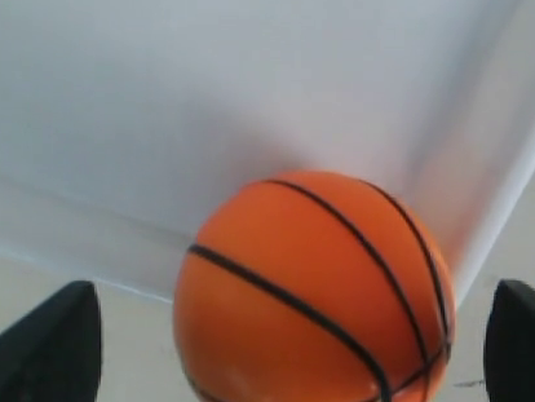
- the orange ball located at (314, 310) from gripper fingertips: 10 millimetres.
